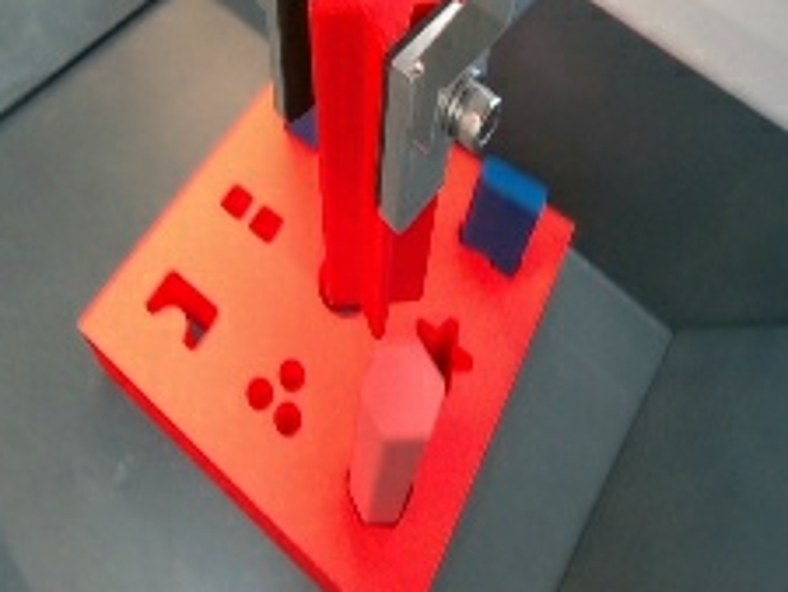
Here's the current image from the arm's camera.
**Question:** How wide does the hand have to open to take the short blue block near (506, 204) in millimeters?
**Answer:** Something like 36 millimetres.

